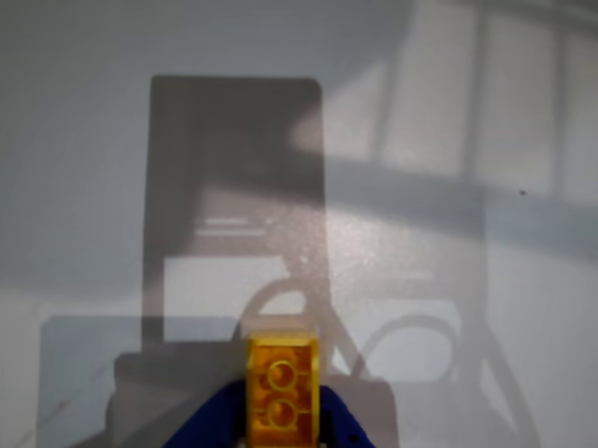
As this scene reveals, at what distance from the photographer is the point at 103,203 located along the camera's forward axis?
3.50 inches

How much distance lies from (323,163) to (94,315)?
2.90 inches

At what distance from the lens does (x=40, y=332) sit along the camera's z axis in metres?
0.084

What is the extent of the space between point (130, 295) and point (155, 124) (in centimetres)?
4.8

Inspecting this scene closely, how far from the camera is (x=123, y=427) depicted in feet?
0.268

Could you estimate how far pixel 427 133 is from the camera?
9.5 centimetres

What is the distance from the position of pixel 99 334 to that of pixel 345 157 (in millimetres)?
82

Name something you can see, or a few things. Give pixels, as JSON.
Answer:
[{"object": "orange-yellow brick", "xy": [281, 386]}]

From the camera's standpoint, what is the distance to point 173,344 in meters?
0.085

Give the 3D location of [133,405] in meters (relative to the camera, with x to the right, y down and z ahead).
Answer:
(-0.042, 0.045, 0.082)

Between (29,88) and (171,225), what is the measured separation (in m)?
0.059

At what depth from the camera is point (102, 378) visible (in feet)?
0.273

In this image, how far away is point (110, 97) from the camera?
9.3 cm

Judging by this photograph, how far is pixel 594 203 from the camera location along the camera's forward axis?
9.3 centimetres

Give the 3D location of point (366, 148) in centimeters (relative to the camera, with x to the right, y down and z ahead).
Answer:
(2.0, -2.3, 9.4)
